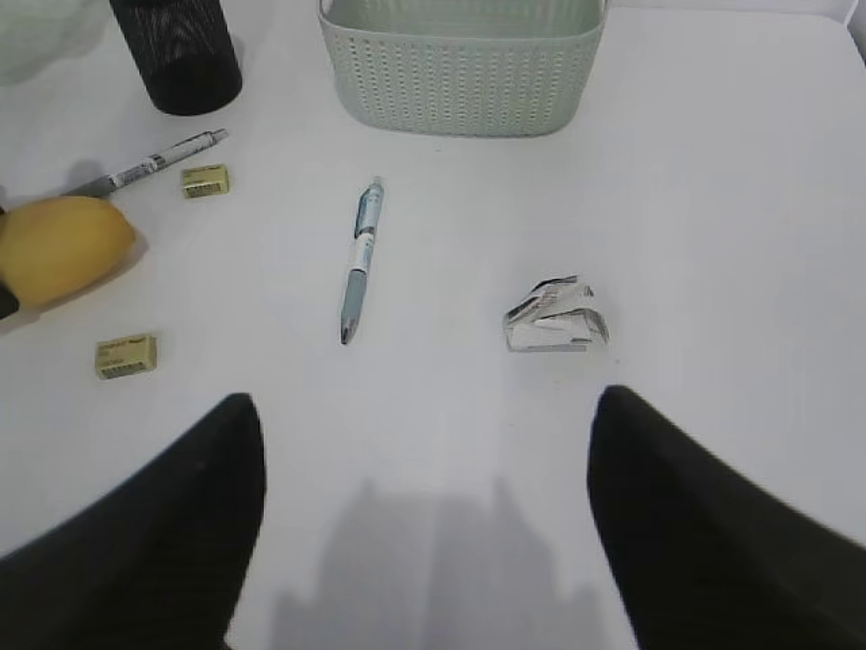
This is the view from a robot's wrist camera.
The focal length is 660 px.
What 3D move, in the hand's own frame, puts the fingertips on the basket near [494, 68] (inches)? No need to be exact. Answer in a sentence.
To bring the fingertips to the basket near [494, 68], the gripper must move 2 inches to the right, 1 inch up and 15 inches forward.

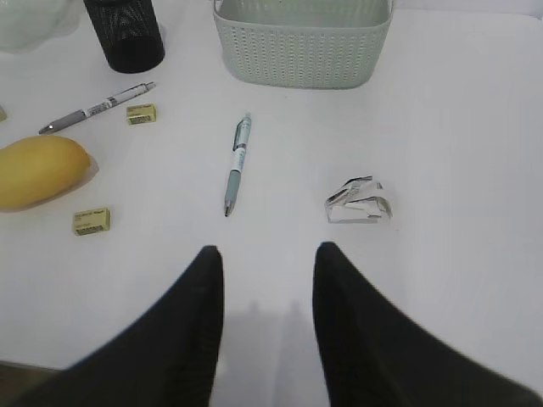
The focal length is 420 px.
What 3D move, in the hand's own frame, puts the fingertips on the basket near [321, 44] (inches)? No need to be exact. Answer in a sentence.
To bring the fingertips to the basket near [321, 44], the gripper must move 3 inches to the right, 1 inch up and 15 inches forward.

